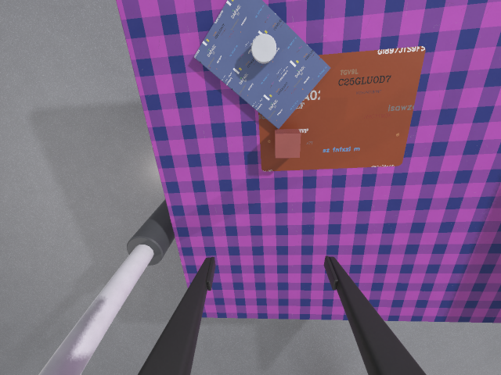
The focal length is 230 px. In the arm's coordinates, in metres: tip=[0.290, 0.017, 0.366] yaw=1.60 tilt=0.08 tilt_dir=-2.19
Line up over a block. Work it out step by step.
Block: pixel (287, 143)
Where the gripper would land: (269, 144)
Gap right in the picture ≈ 0.032 m
Gap up in the picture ≈ 0.012 m
Picture right, in the arm's axes = (cos(yaw), sin(yaw)) = (cos(1.60), sin(1.60)) = (-0.029, 1.000)
Picture up, in the arm's axes = (-sin(yaw), cos(yaw)) = (-1.000, -0.029)
Move = gap right · picture right + gap up · picture up = 0.032 · (-0.029, 1.000) + 0.012 · (-1.000, -0.029) = (-0.013, 0.032) m
Target = tip + move = (0.290, 0.017) + (-0.013, 0.032) = (0.277, 0.049) m
Distance to move = √((-0.013)² + 0.032²) = 0.035 m
Already lined up (within 0.02 m)? 0.035 ≥ 0.02, so no
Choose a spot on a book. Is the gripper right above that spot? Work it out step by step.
Book: pixel (252, 77)
Where the gripper would land: (269, 144)
Gap right in the picture ≈ -0.030 m
Gap up in the picture ≈ 0.118 m
Picture right, in the arm's axes = (cos(yaw), sin(yaw)) = (cos(1.60), sin(1.60)) = (-0.029, 1.000)
Picture up, in the arm's axes = (-sin(yaw), cos(yaw)) = (-1.000, -0.029)
Move = gap right · picture right + gap up · picture up = -0.030 · (-0.029, 1.000) + 0.118 · (-1.000, -0.029) = (-0.117, -0.033) m
Target = tip + move = (0.290, 0.017) + (-0.117, -0.033) = (0.173, -0.016) m
Distance to move = √((-0.117)² + (-0.033)²) = 0.122 m
Lined up (within 0.02 m)? 0.122 ≥ 0.02, so no
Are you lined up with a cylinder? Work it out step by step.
Cylinder: pixel (264, 48)
Where the gripper would land: (269, 144)
Gap right in the picture ≈ -0.009 m
Gap up in the picture ≈ 0.157 m
Picture right, in the arm's axes = (cos(yaw), sin(yaw)) = (cos(1.60), sin(1.60)) = (-0.029, 1.000)
Picture up, in the arm's axes = (-sin(yaw), cos(yaw)) = (-1.000, -0.029)
Move = gap right · picture right + gap up · picture up = -0.009 · (-0.029, 1.000) + 0.157 · (-1.000, -0.029) = (-0.157, -0.014) m
Target = tip + move = (0.290, 0.017) + (-0.157, -0.014) = (0.133, 0.003) m
Distance to move = √((-0.157)² + (-0.014)²) = 0.158 m
Lined up (within 0.02 m)? 0.158 ≥ 0.02, so no
